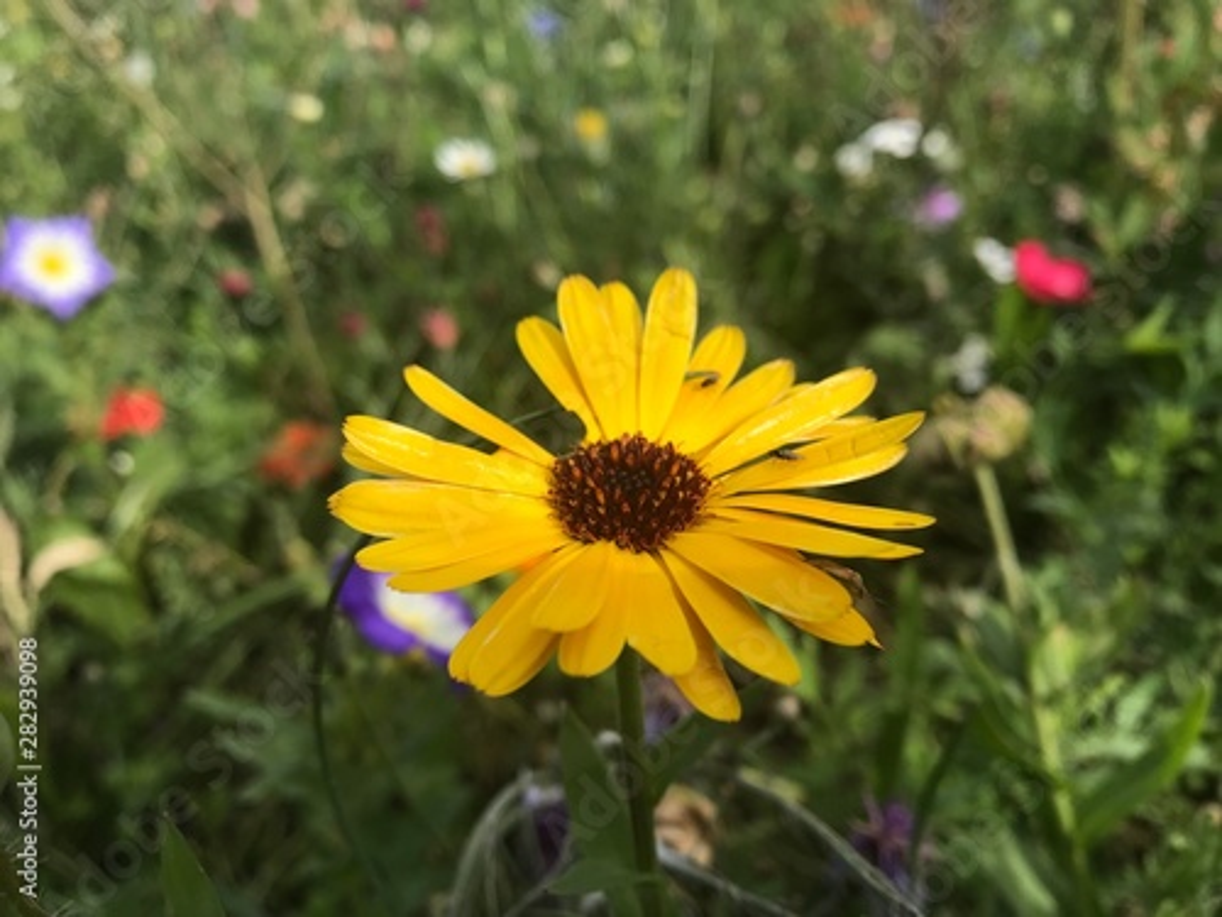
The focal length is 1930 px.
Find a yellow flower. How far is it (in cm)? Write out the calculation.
Location: (636, 500)
Endpoints: (333, 509), (929, 519)
Span in pixels = √((929 - 333)² + (519 - 509)²) = 596 px
Physical span ≈ 6.1 cm
Depth = focal length × physical span / span in pixels = 1930 × 6.1 / 596 = 19.8 cm
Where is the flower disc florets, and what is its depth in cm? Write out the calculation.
Location: (626, 492)
Endpoints: (548, 495), (707, 492)
Span in pixels = √((707 - 548)² + (495 - 492)²) = 159 px
Physical span ≈ 1.7 cm
Depth = focal length × physical span / span in pixels = 1930 × 1.7 / 159 = 20.6 cm
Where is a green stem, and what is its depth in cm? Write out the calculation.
Location: (1000, 536)
Endpoints: (981, 463), (1022, 612)
Span in pixels = √((1022 - 981)² + (612 - 463)²) = 155 px
Physical span ≈ 2.4 cm
Depth = focal length × physical span / span in pixels = 1930 × 2.4 / 155 = 29.9 cm
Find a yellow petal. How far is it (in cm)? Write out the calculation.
Location: (829, 509)
Endpoints: (719, 500), (932, 524)
Span in pixels = √((932 - 719)² + (524 - 500)²) = 214 px
Physical span ≈ 2.1 cm
Depth = focal length × physical span / span in pixels = 1930 × 2.1 / 214 = 18.9 cm
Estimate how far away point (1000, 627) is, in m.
0.290
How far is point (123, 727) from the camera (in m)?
0.336
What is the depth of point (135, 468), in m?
0.384
